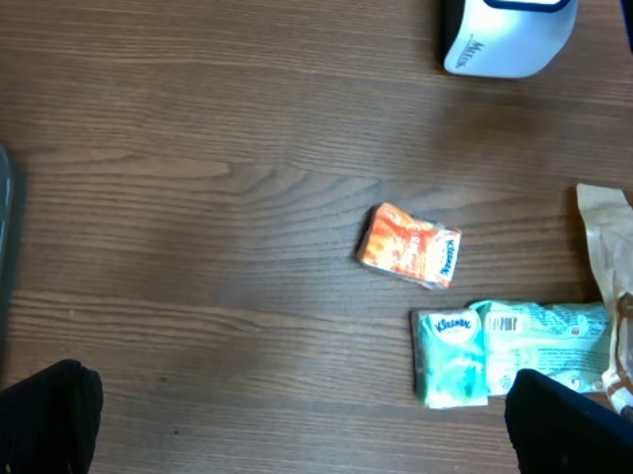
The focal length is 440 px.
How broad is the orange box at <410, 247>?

0.049 m

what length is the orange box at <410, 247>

0.075 m

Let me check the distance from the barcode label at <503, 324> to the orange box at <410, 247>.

0.100 m

